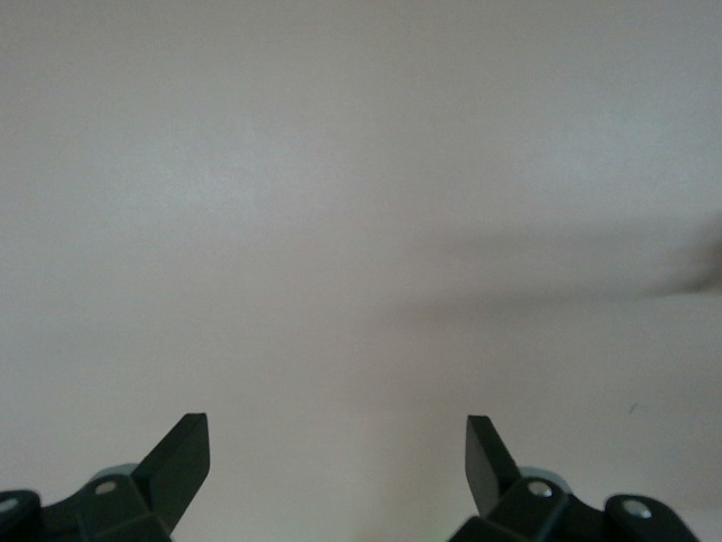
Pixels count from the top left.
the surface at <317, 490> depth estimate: 67.2 centimetres
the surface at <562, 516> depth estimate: 9.7 centimetres
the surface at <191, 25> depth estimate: 56.8 centimetres
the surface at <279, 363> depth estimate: 64.1 centimetres
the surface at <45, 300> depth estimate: 62.9 centimetres
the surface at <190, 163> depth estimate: 59.6 centimetres
